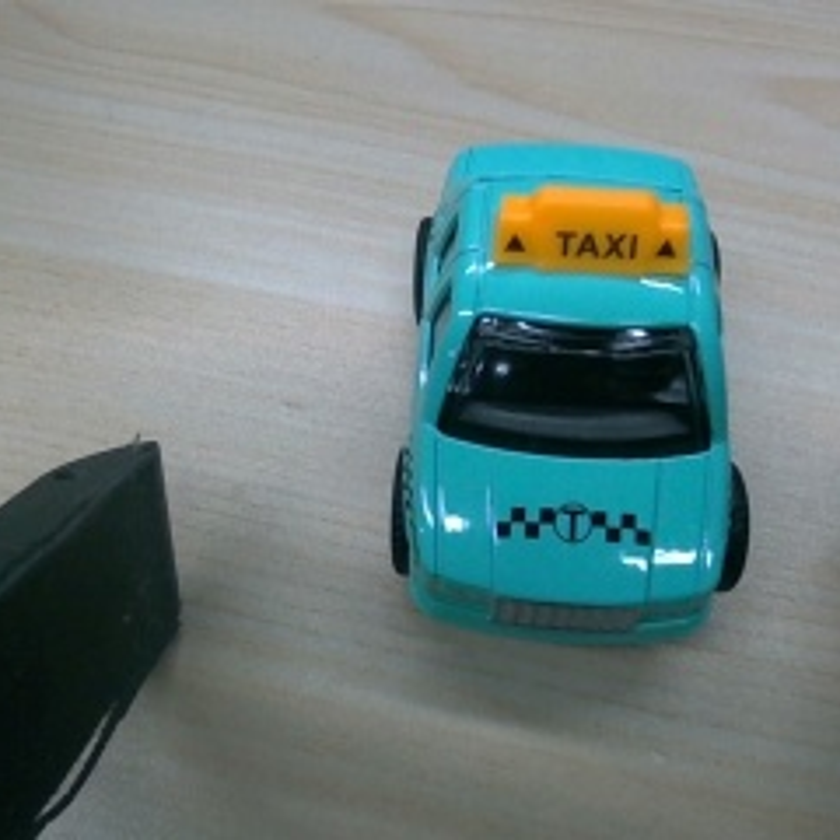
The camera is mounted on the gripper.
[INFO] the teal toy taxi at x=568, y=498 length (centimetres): 6
